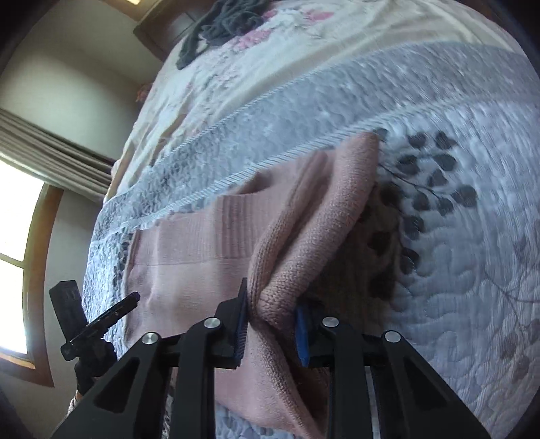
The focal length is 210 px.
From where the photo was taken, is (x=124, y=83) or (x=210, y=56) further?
(x=124, y=83)

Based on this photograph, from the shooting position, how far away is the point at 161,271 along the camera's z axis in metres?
0.30

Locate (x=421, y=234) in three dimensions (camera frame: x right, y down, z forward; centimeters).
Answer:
(11.8, 0.3, 12.9)

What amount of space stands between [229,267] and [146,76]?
80.14 inches

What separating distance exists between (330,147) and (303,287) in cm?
17.3

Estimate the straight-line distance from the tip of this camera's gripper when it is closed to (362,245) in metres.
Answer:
0.09

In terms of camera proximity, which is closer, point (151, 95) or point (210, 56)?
point (210, 56)

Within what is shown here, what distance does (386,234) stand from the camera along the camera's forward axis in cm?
15.0

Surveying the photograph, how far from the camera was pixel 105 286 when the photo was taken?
48.2 centimetres

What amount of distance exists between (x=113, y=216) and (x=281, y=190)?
719 mm

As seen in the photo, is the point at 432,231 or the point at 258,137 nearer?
the point at 432,231

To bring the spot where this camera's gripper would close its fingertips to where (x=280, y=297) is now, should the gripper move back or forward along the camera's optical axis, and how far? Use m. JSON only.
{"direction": "back", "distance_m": 0.028}

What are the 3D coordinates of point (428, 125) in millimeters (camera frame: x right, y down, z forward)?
(156, -103, 139)

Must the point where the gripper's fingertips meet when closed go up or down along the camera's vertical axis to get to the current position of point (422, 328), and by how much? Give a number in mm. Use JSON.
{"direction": "down", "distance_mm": 34}

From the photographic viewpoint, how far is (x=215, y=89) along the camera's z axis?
0.47m

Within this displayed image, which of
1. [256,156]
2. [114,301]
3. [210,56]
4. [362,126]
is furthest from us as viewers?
[210,56]

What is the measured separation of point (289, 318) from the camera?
0.324 ft

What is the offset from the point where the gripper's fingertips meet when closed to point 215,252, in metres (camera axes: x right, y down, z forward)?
(-0.062, -0.011, 0.097)

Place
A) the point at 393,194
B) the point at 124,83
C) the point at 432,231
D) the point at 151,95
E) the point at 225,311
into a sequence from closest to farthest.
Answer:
the point at 225,311
the point at 432,231
the point at 393,194
the point at 151,95
the point at 124,83

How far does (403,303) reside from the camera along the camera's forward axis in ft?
0.41

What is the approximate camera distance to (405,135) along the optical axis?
15.5cm

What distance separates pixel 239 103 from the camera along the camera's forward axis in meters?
0.35

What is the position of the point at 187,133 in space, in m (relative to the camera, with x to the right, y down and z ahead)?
(-0.197, -0.231, 0.430)

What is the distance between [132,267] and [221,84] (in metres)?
0.51

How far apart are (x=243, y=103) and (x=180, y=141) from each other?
193 millimetres

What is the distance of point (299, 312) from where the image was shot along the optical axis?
0.287 ft

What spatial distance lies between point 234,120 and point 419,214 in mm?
356
